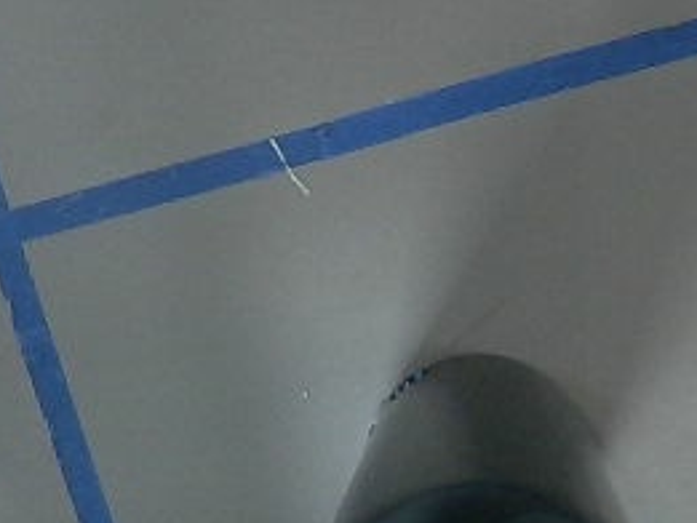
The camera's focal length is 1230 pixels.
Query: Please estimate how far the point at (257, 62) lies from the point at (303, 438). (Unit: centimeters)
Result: 11.2 cm
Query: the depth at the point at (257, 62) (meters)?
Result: 0.364 m
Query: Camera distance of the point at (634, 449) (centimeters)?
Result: 36.4 cm
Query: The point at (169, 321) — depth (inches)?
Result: 14.8 in
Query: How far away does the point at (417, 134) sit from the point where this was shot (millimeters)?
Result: 361 mm
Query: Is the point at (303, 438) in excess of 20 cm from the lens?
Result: Yep
